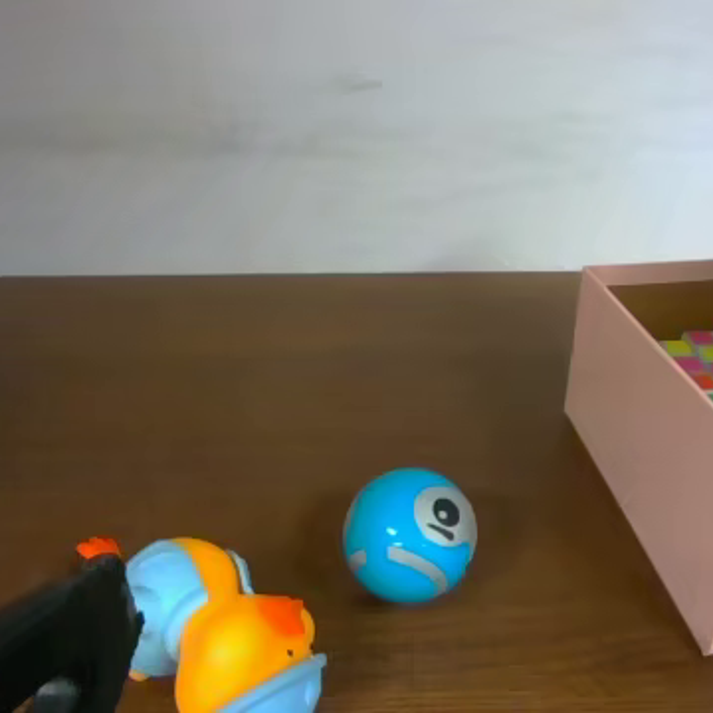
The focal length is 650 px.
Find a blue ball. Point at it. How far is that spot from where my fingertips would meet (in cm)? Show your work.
Where the fingertips would meet: pixel (440, 585), depth ≈ 9.5 cm
Blue ball: pixel (408, 521), depth ≈ 26.0 cm
Forward = object depth − fingertip depth = 26.0 − 9.5 = 16.5 cm
Right of the fingertips ≈ -1.5 cm
Down from the fingertips ≈ 3.3 cm
Distance = √(forward² + right² + down²) = √(16.5² + (-1.5)² + 3.3²) = 16.9 cm
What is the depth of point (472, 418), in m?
0.42
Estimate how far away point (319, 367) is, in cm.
46.8
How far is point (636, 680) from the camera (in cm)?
26.0
